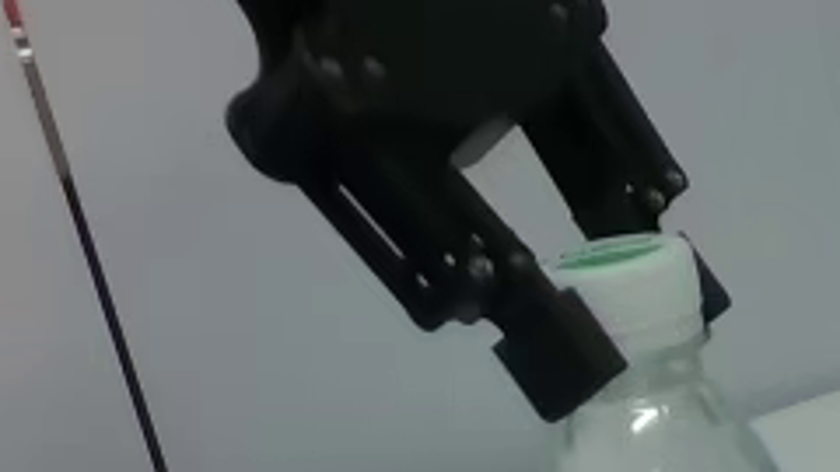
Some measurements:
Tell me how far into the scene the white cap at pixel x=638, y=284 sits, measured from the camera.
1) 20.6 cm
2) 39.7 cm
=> 2
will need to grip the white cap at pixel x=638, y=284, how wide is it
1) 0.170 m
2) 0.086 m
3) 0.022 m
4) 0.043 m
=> 3
